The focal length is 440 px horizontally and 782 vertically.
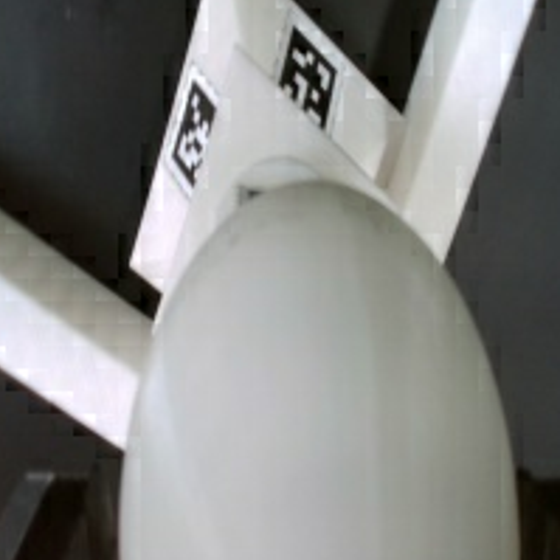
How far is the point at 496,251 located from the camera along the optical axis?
0.206m

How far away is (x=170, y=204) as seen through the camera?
0.588 ft

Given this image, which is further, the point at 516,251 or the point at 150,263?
the point at 516,251

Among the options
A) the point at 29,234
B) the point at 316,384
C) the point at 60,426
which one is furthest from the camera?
the point at 60,426

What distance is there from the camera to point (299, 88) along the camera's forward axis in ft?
0.556

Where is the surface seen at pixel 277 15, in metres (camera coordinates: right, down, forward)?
(-0.001, -0.057, 0.169)

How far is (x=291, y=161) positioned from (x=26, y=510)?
80 millimetres

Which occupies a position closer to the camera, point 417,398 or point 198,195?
point 417,398

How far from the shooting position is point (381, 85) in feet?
0.615

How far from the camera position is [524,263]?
0.209 metres

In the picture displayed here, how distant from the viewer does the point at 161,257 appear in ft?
0.608

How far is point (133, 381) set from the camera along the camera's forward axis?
0.171m

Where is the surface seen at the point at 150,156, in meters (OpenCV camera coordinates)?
(-0.054, -0.029, 0.186)

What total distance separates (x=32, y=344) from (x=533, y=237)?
0.214 m

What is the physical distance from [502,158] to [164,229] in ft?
0.486

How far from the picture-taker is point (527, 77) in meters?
0.192

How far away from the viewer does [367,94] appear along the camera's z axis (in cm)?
17.8

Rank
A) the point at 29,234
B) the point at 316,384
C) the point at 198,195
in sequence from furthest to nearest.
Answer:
the point at 29,234 > the point at 198,195 > the point at 316,384

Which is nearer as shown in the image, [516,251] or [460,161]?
[460,161]

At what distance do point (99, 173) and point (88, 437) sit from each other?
2.82 inches

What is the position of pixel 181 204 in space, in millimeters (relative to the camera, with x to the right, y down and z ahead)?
(-39, -17, 178)

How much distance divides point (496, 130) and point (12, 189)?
206 millimetres
